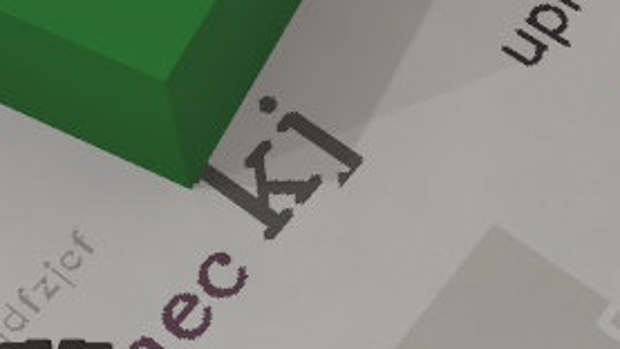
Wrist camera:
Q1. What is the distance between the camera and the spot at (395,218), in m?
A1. 0.210 m.

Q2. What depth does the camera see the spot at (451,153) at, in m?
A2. 0.216 m.

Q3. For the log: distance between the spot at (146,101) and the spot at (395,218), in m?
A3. 0.050 m.

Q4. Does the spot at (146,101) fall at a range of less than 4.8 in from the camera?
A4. Nope.

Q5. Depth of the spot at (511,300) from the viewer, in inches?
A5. 8.0 in.

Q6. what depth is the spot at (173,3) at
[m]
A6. 0.185 m.

